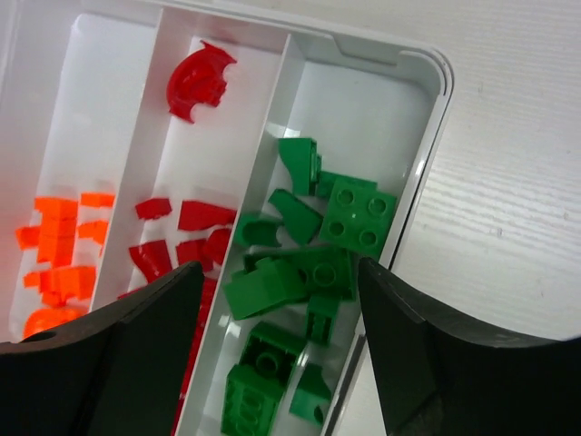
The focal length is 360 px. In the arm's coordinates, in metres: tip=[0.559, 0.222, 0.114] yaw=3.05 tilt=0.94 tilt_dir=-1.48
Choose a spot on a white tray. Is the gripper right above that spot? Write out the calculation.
White tray: at (87, 124)
Where the gripper would land: (308, 258)
Gap right in the image ~ -0.162 m
Gap up in the image ~ 0.095 m
Image right, in the arm's axes = (cos(yaw), sin(yaw)) = (cos(3.05), sin(3.05)) = (-0.996, 0.091)
Image up, in the arm's axes = (-sin(yaw), cos(yaw)) = (-0.091, -0.996)
Move = gap right * image right + gap up * image up = -0.162 * (-0.996, 0.091) + 0.095 * (-0.091, -0.996) = (0.153, -0.109) m
New position = tip + move = (0.559, 0.222) + (0.153, -0.109) = (0.712, 0.113) m
Length of the move = sqrt(0.153**2 + (-0.109)**2) = 0.188 m
Lined up (within 0.02 m)? 0.188 >= 0.02, so no
